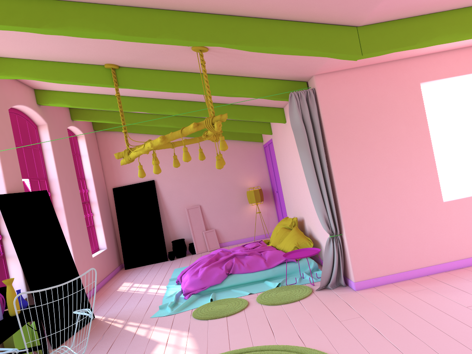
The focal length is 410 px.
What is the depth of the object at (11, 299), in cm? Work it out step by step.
Opposite edges: (7, 278), (15, 315)
Physical span: about 39.7 cm
Span in pixels = sqrt((15 - 7)^2 + (315 - 278)^2) = 38 px
Distance = focal length * physical span / span in pixels = 410 * 39.7 / 38 = 428.3 cm
